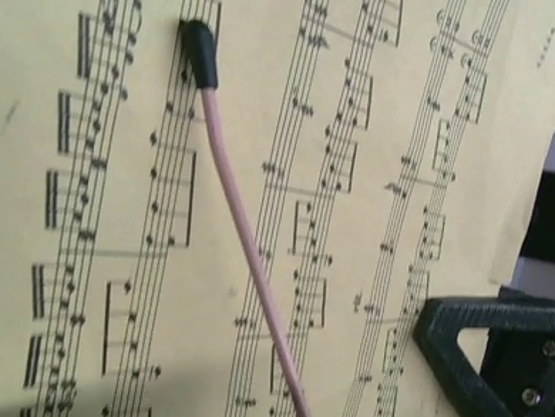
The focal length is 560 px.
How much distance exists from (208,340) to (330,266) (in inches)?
1.68

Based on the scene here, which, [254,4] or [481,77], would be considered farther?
[481,77]

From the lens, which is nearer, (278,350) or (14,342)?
(14,342)

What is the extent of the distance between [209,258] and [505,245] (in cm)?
12.8

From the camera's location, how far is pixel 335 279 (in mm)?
164

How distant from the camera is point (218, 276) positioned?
13.9 centimetres

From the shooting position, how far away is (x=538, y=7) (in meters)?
0.20

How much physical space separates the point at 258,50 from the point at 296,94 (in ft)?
0.05

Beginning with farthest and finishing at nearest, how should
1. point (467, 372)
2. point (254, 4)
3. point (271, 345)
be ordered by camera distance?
point (467, 372) > point (271, 345) > point (254, 4)

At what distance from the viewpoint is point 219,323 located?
0.14 m

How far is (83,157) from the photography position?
0.11 metres

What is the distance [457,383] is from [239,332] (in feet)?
0.29

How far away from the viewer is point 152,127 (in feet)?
0.40

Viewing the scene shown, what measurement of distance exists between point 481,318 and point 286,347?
8.4 centimetres

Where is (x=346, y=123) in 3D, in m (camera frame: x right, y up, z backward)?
(0.019, 0.024, -0.156)

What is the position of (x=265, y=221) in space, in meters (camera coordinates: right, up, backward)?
(-0.003, -0.003, -0.145)

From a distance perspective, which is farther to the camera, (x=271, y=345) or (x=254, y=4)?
(x=271, y=345)

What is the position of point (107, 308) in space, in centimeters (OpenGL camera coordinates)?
(-3.6, -2.1, -12.1)

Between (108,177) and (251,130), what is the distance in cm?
3.7

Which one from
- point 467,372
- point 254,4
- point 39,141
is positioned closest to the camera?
point 39,141

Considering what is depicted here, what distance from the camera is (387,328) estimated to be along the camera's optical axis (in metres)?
0.18

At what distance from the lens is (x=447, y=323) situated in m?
0.18

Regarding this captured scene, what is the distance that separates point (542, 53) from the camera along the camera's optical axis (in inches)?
8.30
